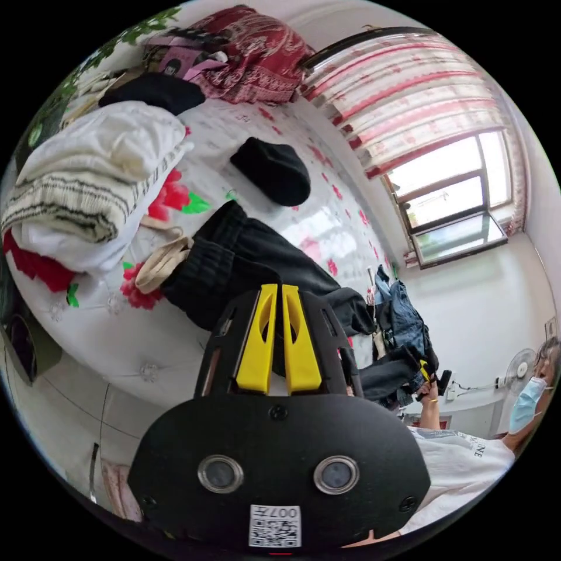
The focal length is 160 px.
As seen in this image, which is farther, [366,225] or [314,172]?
[366,225]

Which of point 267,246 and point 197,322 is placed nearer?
point 197,322

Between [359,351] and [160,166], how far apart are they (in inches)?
34.92

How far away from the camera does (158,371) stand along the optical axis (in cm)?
19.0

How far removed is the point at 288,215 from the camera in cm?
53.1

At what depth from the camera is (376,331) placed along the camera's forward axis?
0.84 meters

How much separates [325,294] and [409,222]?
7.394ft

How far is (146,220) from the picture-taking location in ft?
0.73

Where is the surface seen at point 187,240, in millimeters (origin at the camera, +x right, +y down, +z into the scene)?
(-169, -80, 258)

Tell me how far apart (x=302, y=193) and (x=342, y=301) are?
16.17 inches

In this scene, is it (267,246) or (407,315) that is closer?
(267,246)

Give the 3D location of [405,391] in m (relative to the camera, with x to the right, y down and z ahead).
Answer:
(0.701, 0.607, 0.658)

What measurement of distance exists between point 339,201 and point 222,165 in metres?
0.88

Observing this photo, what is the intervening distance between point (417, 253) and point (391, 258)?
0.43m

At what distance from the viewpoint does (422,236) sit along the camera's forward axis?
1706mm

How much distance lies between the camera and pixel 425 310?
64.01 inches

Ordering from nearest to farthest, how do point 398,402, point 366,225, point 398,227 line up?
point 398,402 < point 366,225 < point 398,227

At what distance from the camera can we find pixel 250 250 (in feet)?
1.17

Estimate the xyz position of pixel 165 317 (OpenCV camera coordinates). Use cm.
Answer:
(-19.1, 5.2, 22.4)

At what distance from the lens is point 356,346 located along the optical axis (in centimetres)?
66.3

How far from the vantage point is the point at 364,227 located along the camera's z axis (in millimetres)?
1303

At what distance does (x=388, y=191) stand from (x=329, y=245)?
1.43m

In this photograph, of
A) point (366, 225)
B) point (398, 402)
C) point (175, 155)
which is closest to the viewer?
point (175, 155)
